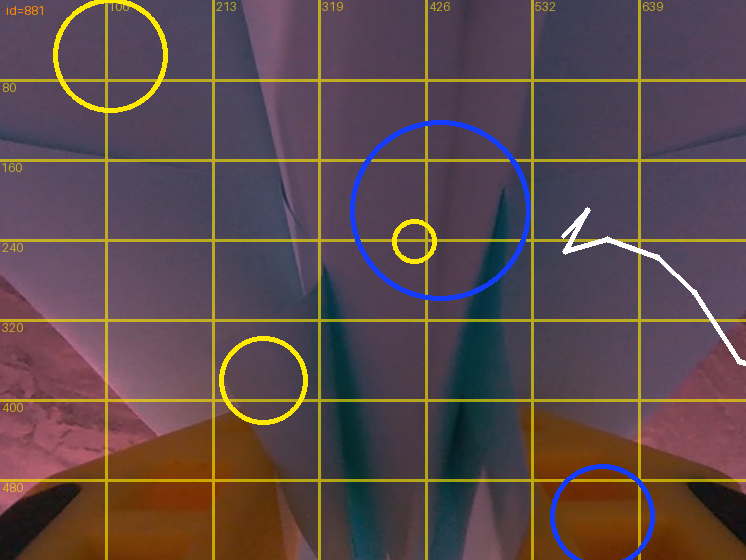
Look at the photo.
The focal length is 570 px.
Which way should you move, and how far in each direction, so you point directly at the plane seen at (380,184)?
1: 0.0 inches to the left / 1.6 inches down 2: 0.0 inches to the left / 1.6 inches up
2

